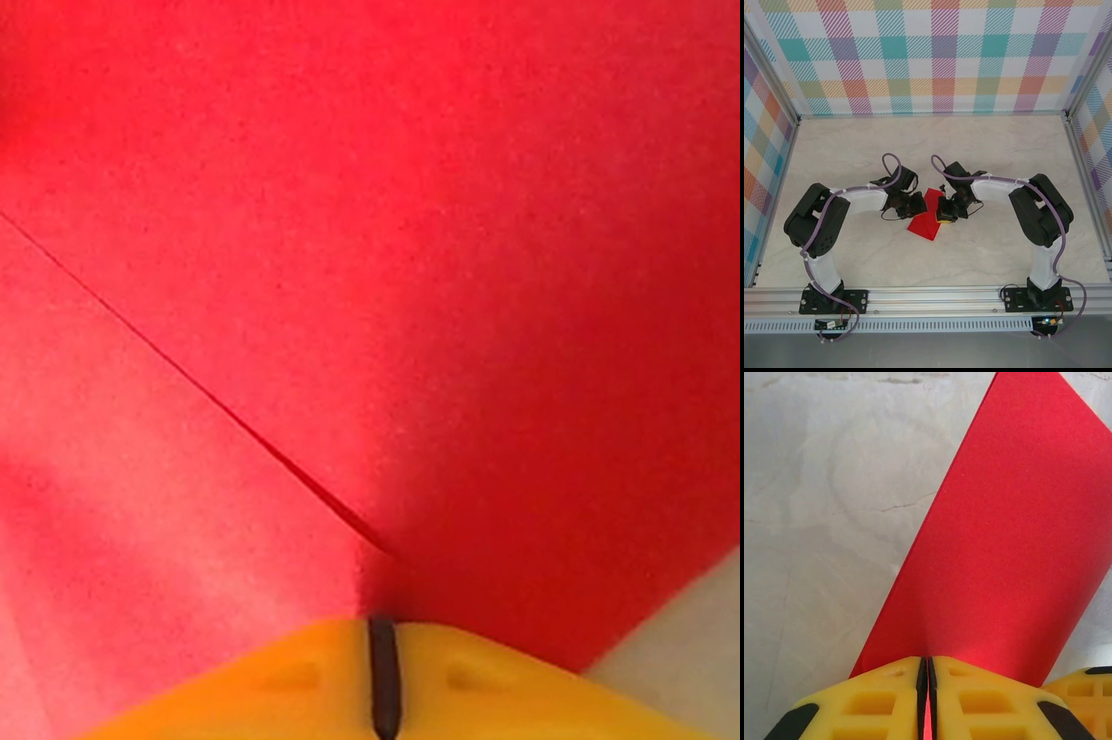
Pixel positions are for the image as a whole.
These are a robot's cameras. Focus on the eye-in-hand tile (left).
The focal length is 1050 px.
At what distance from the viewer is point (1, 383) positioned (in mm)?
105

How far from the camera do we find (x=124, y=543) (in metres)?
0.11

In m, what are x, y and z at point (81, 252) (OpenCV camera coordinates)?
(-0.025, -0.010, 0.089)

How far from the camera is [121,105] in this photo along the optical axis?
0.256 feet

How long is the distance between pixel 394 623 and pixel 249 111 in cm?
4.4

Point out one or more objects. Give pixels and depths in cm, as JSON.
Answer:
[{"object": "sheet", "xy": [548, 40], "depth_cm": 5.8}]

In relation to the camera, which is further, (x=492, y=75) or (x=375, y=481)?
(x=375, y=481)

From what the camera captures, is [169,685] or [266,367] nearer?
[266,367]

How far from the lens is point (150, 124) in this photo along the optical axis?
0.08m

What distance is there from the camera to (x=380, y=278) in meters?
0.07

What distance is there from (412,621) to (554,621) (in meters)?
0.01

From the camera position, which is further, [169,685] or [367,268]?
[169,685]

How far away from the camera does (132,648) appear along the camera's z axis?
0.388 feet

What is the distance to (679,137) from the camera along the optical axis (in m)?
0.06

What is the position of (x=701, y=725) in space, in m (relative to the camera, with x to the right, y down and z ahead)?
(0.025, 0.026, 0.080)

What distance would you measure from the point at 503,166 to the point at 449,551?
0.110 ft

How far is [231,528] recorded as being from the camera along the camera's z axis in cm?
9.7

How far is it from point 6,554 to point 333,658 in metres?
0.06
